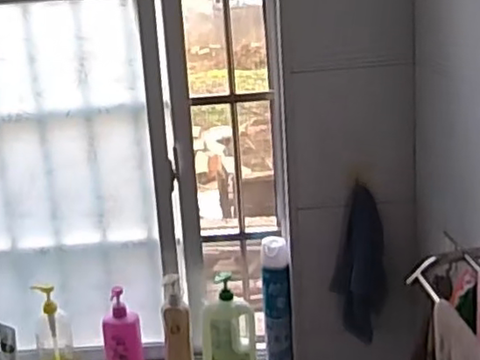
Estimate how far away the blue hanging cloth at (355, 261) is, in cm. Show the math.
Edge pixels: (374, 195), (347, 331)
True size ≈ 29.6 cm
Size in the image = sqrt((374 - 347)^2 + (331 - 195)^2) = 139 px
Focal length ≈ 630 px
Depth = focal length * true size / size in the image = 630 * 29.6 / 139 = 134.2 cm
